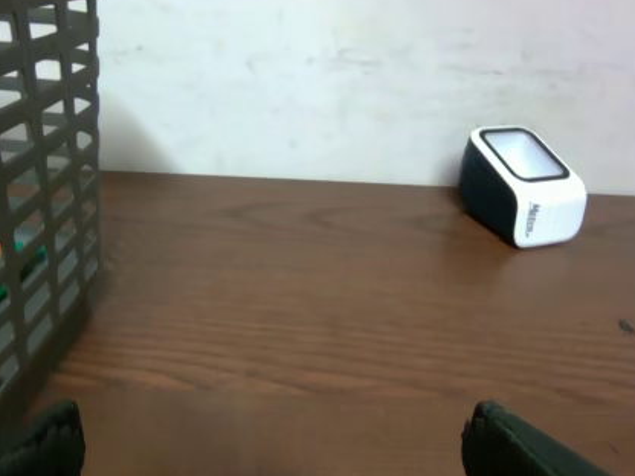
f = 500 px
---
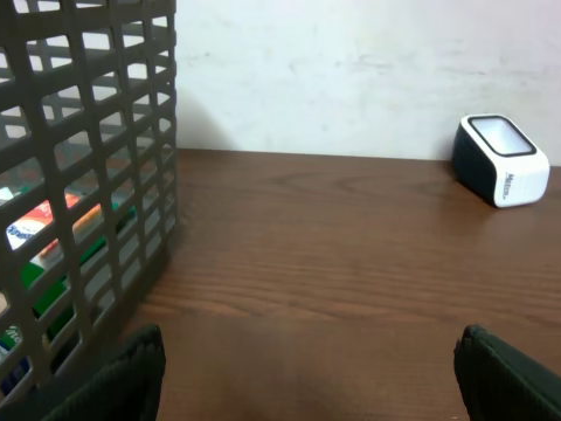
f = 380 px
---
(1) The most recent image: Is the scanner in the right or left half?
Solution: Right.
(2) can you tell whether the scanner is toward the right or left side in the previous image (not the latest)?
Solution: Right.
